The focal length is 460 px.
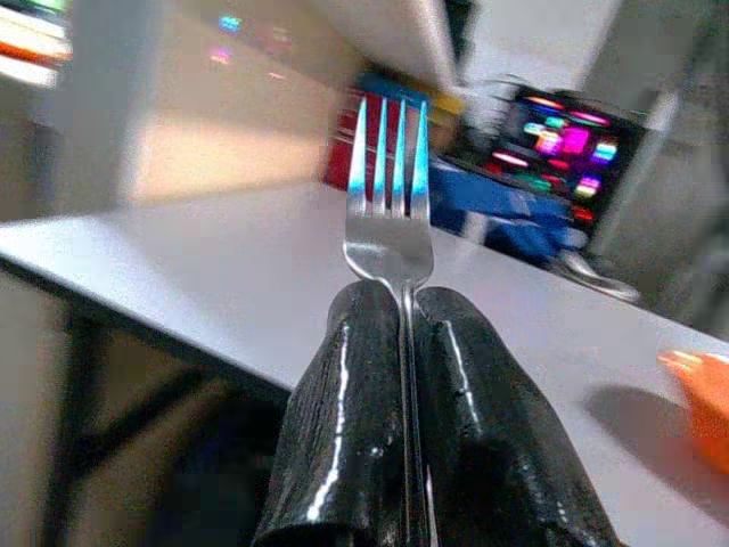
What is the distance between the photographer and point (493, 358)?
2.63 inches

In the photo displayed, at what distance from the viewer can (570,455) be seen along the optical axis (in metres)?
0.060

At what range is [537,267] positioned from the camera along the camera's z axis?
941 mm

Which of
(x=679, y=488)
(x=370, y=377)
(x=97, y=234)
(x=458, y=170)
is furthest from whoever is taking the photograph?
(x=458, y=170)

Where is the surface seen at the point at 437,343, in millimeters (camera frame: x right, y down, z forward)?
(12, 12, 72)

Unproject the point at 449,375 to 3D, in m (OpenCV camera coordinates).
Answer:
(0.012, 0.015, 0.066)

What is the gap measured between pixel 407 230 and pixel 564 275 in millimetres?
898

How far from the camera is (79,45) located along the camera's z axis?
41.9 centimetres

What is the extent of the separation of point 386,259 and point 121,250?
0.320 metres

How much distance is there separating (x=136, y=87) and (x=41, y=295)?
0.209m

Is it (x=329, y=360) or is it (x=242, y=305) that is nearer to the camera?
(x=329, y=360)

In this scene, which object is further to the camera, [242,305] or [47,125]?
[47,125]

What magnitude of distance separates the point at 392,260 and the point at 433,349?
0.155 feet

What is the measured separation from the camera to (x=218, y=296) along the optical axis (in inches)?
13.47

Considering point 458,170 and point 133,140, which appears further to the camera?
point 458,170

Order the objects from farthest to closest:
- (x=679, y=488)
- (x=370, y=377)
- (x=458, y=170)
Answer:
(x=458, y=170)
(x=679, y=488)
(x=370, y=377)

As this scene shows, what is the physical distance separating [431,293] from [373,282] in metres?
0.012

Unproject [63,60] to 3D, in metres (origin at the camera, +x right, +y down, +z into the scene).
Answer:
(-0.280, -0.193, 0.427)

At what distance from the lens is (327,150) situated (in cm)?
94.6

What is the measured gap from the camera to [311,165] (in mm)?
900

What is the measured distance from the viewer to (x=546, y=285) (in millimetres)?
751

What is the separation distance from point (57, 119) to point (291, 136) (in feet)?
1.342

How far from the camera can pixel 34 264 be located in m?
0.304
